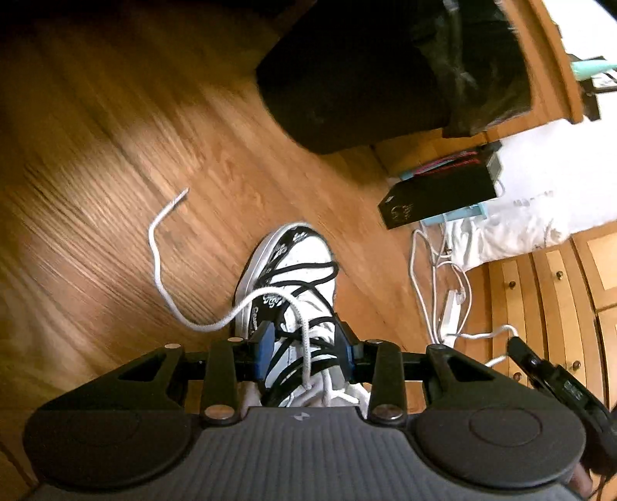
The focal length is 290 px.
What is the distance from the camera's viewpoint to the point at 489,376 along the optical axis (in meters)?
0.06

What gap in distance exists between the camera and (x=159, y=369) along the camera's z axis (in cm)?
8.3

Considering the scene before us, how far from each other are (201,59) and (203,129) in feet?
0.37

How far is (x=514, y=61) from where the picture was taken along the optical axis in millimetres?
165

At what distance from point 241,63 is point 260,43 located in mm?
92

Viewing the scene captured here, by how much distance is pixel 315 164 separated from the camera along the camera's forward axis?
0.41 meters

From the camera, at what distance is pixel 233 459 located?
0.04 meters

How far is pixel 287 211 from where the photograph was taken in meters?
0.34

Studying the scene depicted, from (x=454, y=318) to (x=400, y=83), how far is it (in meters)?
0.68

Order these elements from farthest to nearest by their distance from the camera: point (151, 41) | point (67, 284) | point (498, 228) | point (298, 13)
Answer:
point (498, 228) > point (298, 13) > point (151, 41) > point (67, 284)

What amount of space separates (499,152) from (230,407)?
108.2 cm

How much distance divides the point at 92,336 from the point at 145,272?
6.6 cm

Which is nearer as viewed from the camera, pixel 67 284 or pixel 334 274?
pixel 67 284

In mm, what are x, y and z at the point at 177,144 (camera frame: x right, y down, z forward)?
(-121, -108, 240)

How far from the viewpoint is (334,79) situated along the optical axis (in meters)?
0.28

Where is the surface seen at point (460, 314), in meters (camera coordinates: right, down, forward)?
(0.493, 0.180, 0.806)

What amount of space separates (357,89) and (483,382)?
1.022 feet

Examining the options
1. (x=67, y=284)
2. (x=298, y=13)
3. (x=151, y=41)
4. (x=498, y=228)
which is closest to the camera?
(x=67, y=284)

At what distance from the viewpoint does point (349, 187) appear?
0.47 meters

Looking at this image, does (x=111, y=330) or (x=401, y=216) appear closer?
(x=111, y=330)

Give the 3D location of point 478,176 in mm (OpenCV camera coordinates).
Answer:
(295, -138, 411)

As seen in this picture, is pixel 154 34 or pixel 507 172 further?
pixel 507 172

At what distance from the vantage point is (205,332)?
22.6cm
